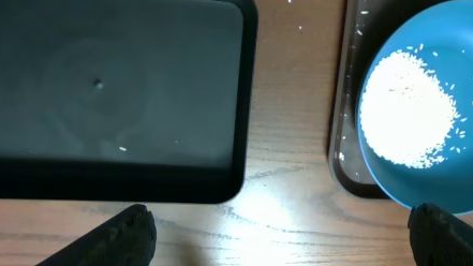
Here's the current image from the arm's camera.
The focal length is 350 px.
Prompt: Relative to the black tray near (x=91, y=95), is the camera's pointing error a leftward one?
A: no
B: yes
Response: A

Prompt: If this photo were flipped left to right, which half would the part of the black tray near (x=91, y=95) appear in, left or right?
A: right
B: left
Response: A

